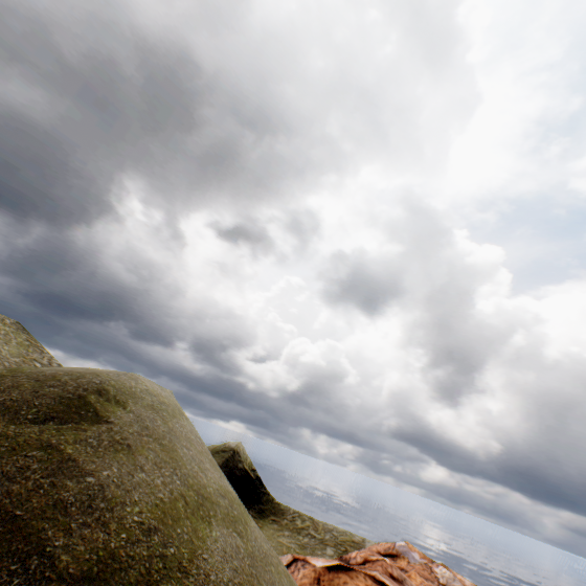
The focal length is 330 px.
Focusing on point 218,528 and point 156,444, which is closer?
point 218,528

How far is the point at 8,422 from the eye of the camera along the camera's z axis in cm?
612

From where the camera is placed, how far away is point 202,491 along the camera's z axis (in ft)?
23.7

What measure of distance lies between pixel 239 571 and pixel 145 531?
2.16m

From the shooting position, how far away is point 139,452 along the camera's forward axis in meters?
6.65

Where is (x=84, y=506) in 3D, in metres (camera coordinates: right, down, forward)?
(-3.21, 3.31, 4.99)

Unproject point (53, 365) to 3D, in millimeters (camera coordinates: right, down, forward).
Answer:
(-25115, 7835, 34429)

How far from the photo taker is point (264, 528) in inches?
921

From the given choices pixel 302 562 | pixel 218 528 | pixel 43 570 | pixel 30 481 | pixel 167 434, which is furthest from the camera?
pixel 302 562

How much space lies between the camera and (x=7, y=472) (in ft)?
16.5

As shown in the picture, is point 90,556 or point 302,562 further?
point 302,562

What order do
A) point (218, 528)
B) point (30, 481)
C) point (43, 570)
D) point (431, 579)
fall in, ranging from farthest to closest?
point (431, 579)
point (218, 528)
point (30, 481)
point (43, 570)

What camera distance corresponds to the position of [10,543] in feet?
13.6

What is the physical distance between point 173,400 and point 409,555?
760 inches

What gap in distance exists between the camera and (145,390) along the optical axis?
30.6ft

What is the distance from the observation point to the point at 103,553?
4560 mm

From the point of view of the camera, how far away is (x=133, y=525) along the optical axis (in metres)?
5.15

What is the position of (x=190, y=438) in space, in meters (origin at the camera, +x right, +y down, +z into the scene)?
(-2.94, 4.23, 9.41)

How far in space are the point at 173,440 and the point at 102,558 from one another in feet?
11.9

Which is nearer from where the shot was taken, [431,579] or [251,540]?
[251,540]

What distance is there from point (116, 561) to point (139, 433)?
9.39 ft

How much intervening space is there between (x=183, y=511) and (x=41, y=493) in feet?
7.96

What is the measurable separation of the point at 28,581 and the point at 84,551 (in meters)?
0.65
